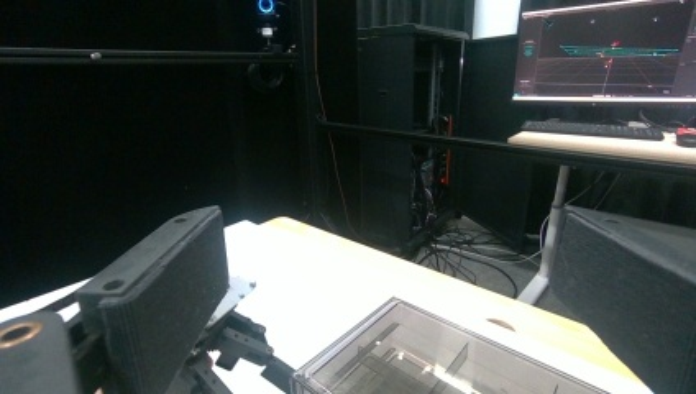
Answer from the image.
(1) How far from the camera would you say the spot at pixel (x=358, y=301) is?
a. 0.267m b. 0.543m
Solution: b
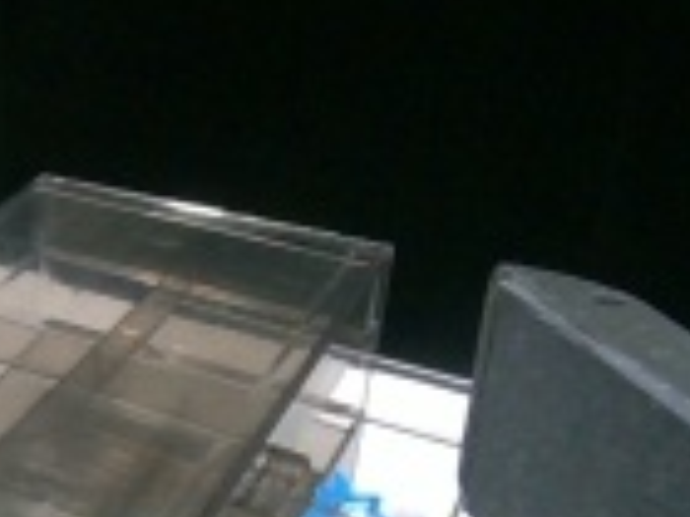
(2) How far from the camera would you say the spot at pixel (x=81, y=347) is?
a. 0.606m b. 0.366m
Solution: b
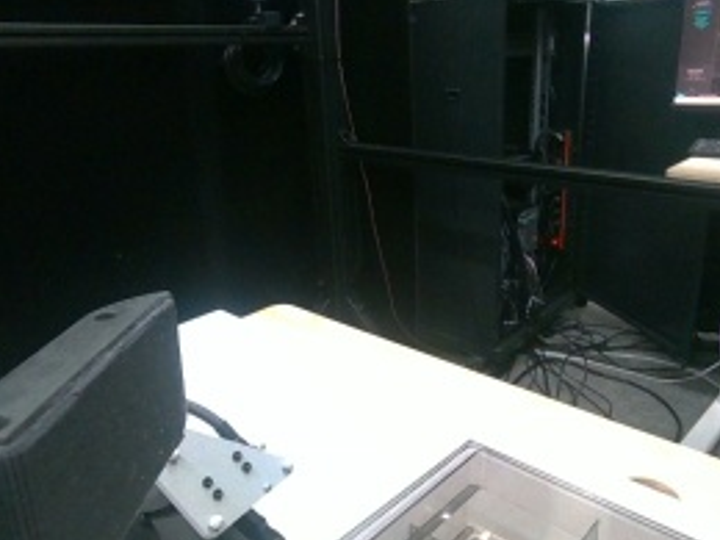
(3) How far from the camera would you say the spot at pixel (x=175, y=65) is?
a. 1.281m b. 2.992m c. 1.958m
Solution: a
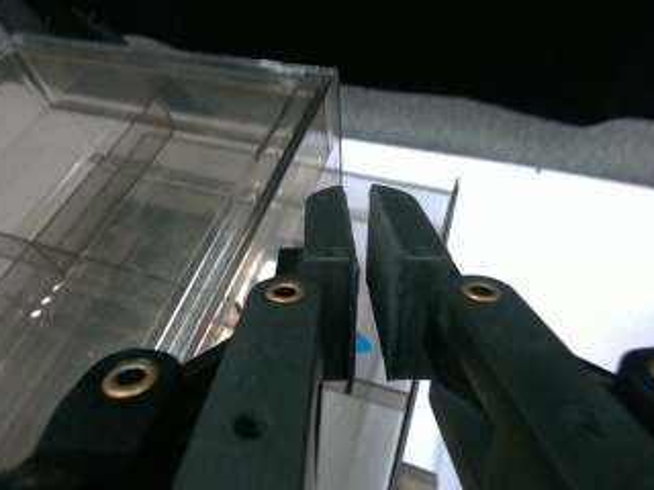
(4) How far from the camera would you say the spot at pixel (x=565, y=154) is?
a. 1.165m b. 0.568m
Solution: a
